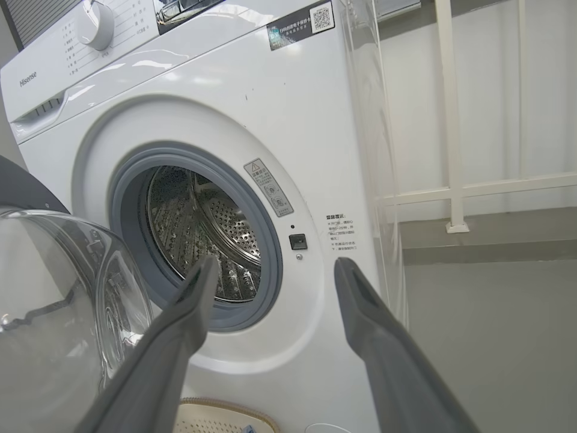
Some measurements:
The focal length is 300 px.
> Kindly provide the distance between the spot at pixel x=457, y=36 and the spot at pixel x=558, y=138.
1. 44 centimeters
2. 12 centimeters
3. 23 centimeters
1
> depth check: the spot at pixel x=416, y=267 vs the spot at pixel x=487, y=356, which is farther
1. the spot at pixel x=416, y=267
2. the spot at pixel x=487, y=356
1
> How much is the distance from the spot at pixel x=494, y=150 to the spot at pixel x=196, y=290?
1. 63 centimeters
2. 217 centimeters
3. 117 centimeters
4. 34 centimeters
3
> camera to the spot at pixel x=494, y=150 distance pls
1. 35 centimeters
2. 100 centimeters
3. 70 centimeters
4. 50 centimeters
2
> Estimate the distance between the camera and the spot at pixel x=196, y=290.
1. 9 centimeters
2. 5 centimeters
1
